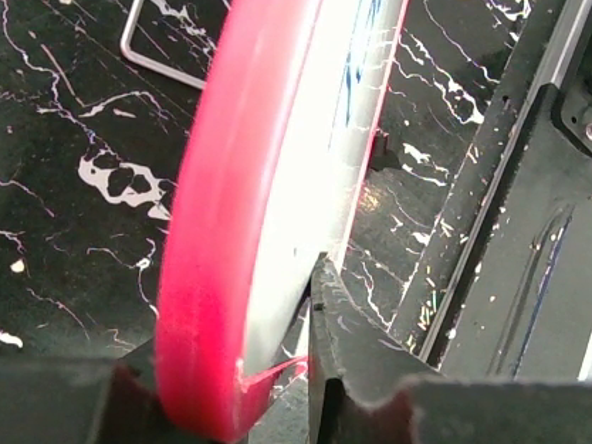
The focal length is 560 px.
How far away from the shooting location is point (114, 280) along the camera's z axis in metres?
0.271

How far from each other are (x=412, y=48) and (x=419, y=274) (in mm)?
154

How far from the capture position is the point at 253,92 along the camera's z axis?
6.1 cm

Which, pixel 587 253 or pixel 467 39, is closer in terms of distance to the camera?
pixel 467 39

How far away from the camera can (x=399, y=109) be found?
0.367 m

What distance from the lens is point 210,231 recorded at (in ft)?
0.198

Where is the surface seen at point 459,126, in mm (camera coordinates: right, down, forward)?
(115, -67, 390)

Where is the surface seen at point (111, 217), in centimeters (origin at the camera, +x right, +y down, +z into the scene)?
(-9.2, -0.2, 27.3)

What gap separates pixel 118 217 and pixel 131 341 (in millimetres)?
61

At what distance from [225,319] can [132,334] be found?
0.745 feet

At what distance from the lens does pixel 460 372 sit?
365 mm

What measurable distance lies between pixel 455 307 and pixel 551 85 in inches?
8.00

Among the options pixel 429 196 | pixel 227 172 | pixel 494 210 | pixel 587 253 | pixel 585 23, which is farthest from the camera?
pixel 585 23

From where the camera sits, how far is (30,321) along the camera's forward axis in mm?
251

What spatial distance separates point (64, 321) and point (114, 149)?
8.7 centimetres

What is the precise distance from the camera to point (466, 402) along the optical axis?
34mm

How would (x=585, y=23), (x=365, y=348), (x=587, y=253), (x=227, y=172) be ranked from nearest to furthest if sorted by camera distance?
(x=227, y=172) < (x=365, y=348) < (x=587, y=253) < (x=585, y=23)

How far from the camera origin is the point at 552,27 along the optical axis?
0.455 metres

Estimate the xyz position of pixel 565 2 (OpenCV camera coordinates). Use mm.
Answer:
(229, -187, 465)

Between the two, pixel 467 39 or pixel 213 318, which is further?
pixel 467 39

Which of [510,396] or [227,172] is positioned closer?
[510,396]

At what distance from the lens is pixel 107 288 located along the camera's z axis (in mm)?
269

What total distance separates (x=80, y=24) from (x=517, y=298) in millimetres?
330
